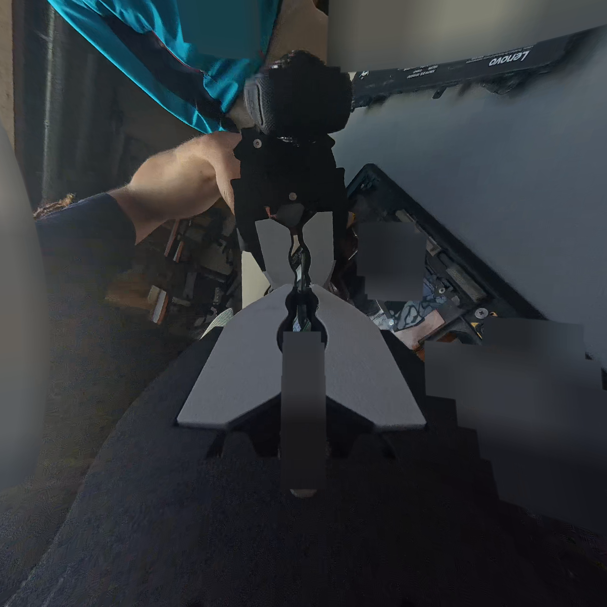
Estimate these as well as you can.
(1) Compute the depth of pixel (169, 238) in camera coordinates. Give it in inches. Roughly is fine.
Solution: 136in
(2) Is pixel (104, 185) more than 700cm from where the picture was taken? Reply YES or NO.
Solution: NO
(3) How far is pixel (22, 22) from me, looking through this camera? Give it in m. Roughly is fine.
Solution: 2.79m
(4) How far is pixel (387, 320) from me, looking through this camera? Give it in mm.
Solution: 181mm
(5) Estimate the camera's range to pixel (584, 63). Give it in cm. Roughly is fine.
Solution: 14cm
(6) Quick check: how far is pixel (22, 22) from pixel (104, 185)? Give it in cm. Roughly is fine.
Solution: 188cm
